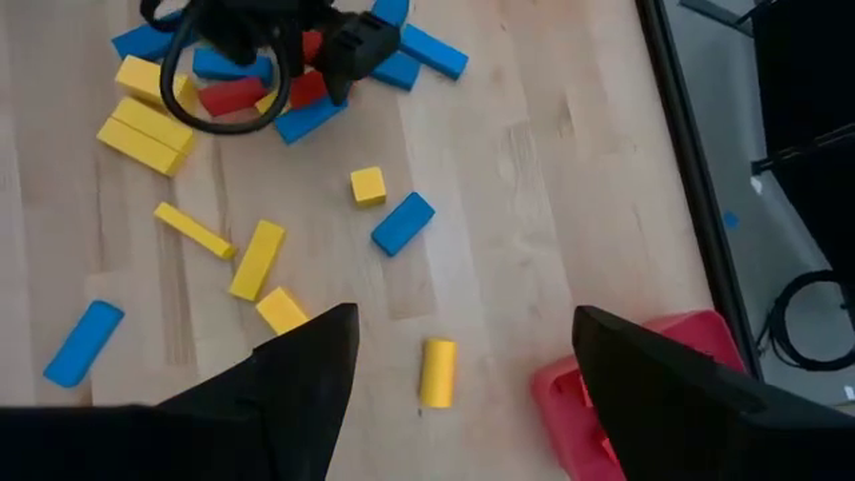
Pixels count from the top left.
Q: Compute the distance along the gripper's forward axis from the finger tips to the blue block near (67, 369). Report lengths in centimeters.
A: 22.4
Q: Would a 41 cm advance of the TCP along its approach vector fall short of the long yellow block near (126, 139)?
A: no
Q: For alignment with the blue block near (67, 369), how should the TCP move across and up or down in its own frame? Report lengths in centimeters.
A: left 33.6 and down 18.6
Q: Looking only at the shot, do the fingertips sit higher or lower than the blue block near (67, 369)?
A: higher
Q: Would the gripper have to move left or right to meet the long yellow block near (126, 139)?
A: left
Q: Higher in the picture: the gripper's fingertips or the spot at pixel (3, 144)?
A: the spot at pixel (3, 144)
